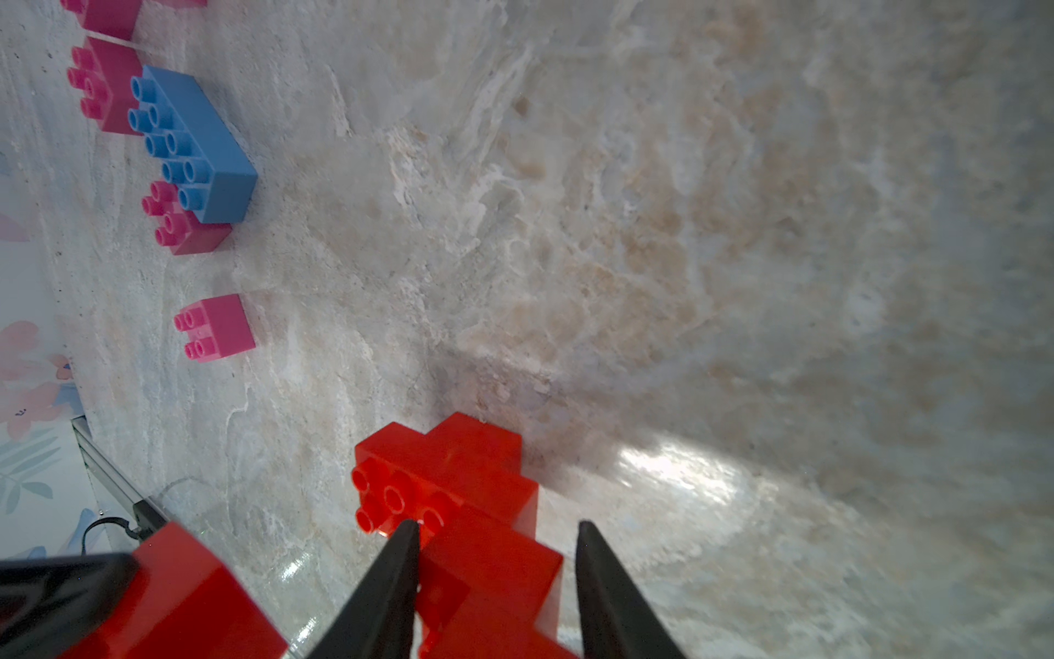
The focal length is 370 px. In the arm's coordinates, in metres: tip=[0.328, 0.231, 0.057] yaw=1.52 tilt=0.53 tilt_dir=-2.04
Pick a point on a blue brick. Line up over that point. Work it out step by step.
Blue brick: at (193, 143)
Spot straight below the gripper: (507, 541)
Gap right in the picture ≈ -0.174 m
Gap up in the picture ≈ 0.105 m
Picture right, in the arm's axes = (cos(yaw), sin(yaw)) = (cos(1.52), sin(1.52)) = (0.051, 0.999)
Picture up, in the arm's axes = (-sin(yaw), cos(yaw)) = (-0.999, 0.051)
Move = gap right · picture right + gap up · picture up = -0.174 · (0.051, 0.999) + 0.105 · (-0.999, 0.051) = (-0.114, -0.168) m
Target = tip + move = (0.328, 0.231) + (-0.114, -0.168) = (0.214, 0.063) m
Length of the move = √((-0.114)² + (-0.168)²) = 0.203 m
Lined up to begin with (within 0.02 m)? 0.203 ≥ 0.02, so no
